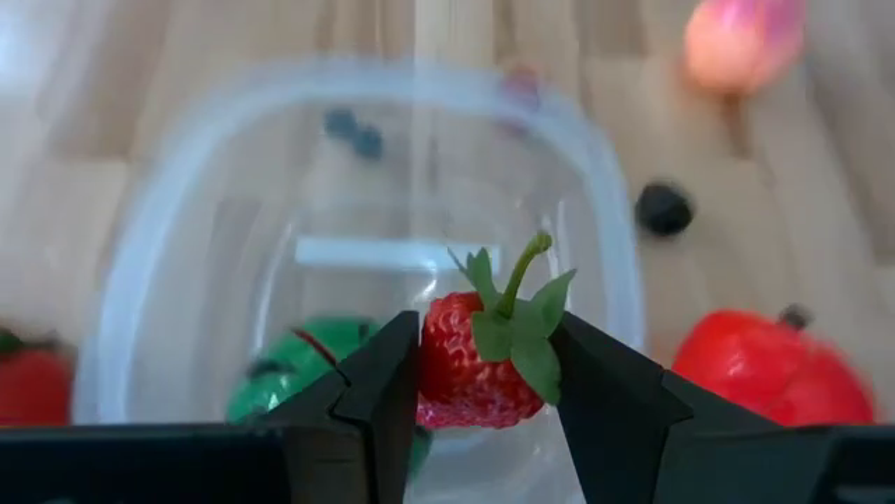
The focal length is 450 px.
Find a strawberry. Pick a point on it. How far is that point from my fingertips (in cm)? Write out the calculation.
Where the fingertips would meet: pixel (493, 335), depth ≈ 11.0 cm
Strawberry: pixel (490, 364), depth ≈ 9.3 cm
Ahead = object depth - fingertip depth = 9.3 - 11.0 = -1.7 cm
Right of the fingertips ≈ -0.2 cm
Down from the fingertips ≈ 0.3 cm
Straight-line distance = sqrt(ahead^2 + right^2 + down^2) = sqrt((-1.7)^2 + (-0.2)^2 + 0.3^2) = 1.7 cm
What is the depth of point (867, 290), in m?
0.204
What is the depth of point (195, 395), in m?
0.171
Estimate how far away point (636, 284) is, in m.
0.198
